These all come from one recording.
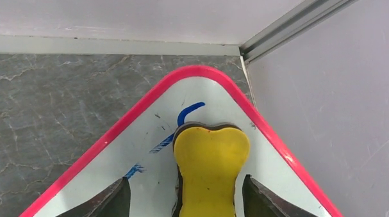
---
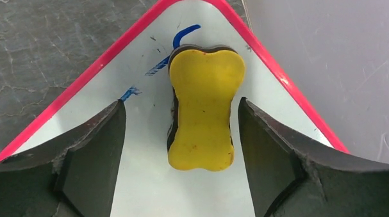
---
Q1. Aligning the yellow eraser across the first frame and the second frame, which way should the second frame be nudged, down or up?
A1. down

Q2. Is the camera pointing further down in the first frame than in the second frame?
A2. no

